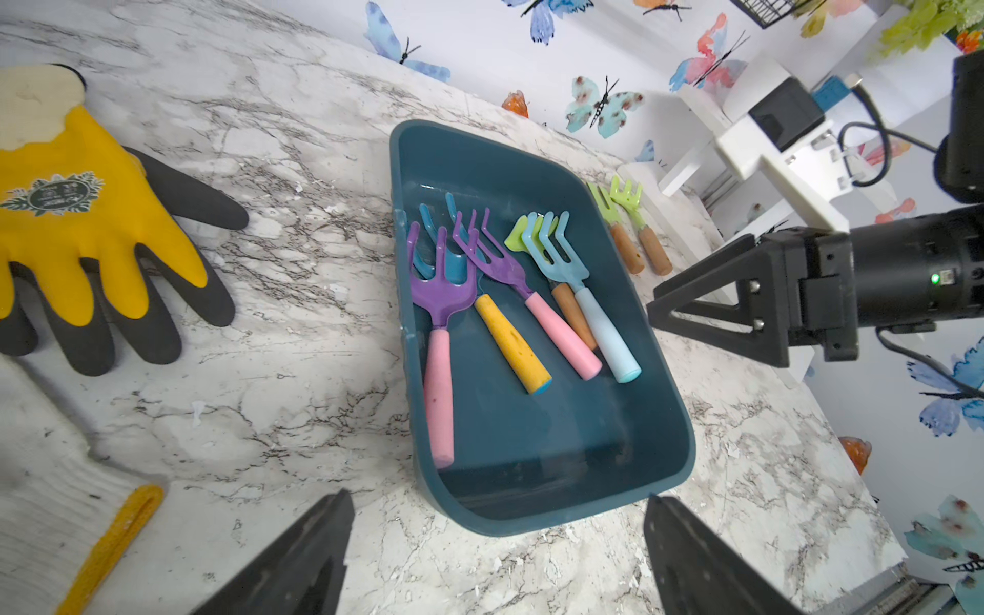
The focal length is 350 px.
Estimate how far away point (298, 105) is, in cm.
38.1
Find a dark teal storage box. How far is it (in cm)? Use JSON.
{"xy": [569, 453], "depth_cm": 31.4}
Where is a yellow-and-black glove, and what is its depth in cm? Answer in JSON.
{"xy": [90, 199], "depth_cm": 22.3}
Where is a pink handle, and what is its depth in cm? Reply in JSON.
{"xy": [572, 347], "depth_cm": 35.6}
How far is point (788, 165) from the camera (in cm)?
19.2
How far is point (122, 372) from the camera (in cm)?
20.7
